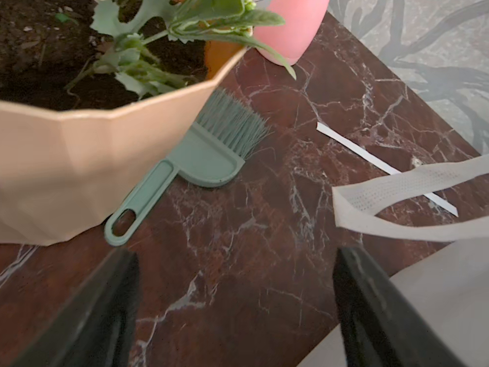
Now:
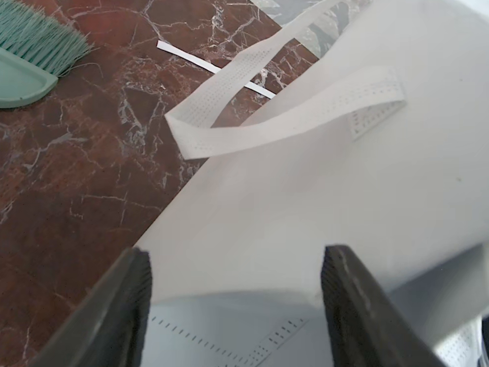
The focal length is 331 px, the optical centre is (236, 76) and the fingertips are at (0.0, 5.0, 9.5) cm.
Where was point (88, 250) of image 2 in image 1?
[275, 349]
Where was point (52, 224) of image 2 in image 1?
[246, 315]
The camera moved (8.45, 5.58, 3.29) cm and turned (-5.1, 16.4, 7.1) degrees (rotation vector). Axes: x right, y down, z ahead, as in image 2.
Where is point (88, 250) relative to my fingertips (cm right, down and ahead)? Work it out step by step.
Same point in image 1: (275, 349)
Lens distortion: small
Corrected for the turn = (275, 349) rotated by (5.1, -16.4, -7.1) degrees = (210, 301)
Disparity in x = 210 - 88 = 122 px
Pixels from centre = 210 - 236 = -26 px
Depth = (focal length × move right - pixels from centre × move ahead) / disparity = (331 × 8.45 - (-26) × 3.29) / 122 = (2796.95 - (-85.54)) / 122 = 2882.49 / 122 = 23.6 cm
Right of the camera ≈ -10.6 cm
Down from the camera ≈ 11.7 cm
From the fingertips = (right, down, depth) - fingertips = (-10.6, 11.7, 23.6) - (0.0, 5.0, 9.5) = (-10.6, 6.7, 14.1) cm
Between the fingers? no
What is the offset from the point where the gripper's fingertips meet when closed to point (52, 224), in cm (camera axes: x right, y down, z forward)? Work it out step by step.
Same point in image 1: (246, 315)
Lens distortion: small
Corrected for the turn = (246, 315) rotated by (5.1, -16.4, -7.1) degrees = (179, 280)
Disparity in x = 179 - 52 = 127 px
Pixels from centre = 179 - 236 = -57 px
Depth = (focal length × move right - pixels from centre × move ahead) / disparity = (331 × 8.45 - (-57) × 3.29) / 127 = (2796.95 - (-187.53)) / 127 = 2984.48 / 127 = 23.5 cm
Right of the camera ≈ -13.1 cm
Down from the camera ≈ 9.9 cm
From the fingertips = (right, down, depth) - fingertips = (-13.1, 9.9, 23.5) - (0.0, 5.0, 9.5) = (-13.1, 4.9, 14.0) cm
Between the fingers? no
